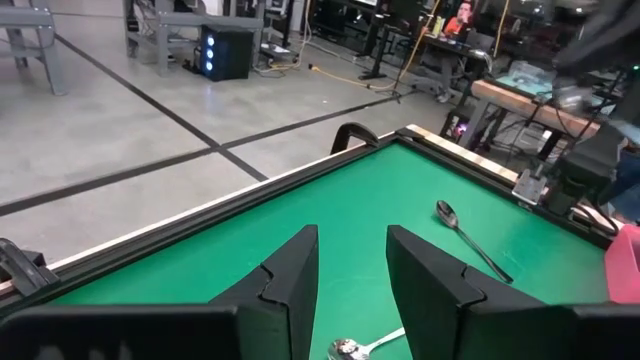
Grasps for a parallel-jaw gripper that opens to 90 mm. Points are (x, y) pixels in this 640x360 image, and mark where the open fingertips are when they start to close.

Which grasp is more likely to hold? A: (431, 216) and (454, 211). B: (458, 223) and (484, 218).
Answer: A

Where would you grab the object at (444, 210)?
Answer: [[431, 218], [456, 210]]

